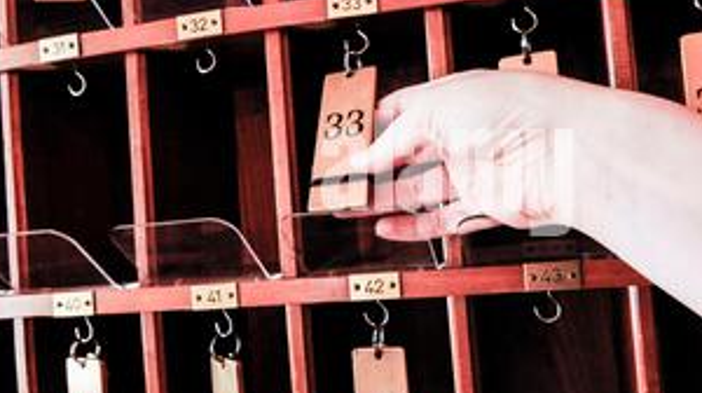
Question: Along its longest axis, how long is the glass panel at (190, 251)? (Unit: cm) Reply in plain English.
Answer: I make the glass panel at (190, 251) about 9.6 cm.

